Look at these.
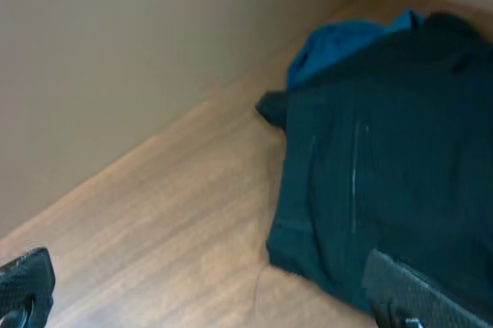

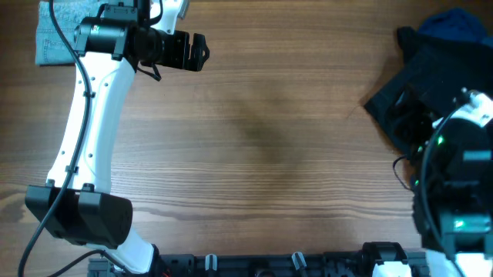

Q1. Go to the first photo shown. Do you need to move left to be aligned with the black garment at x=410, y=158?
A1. No.

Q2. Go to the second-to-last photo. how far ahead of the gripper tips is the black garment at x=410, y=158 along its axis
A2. 21.2cm.

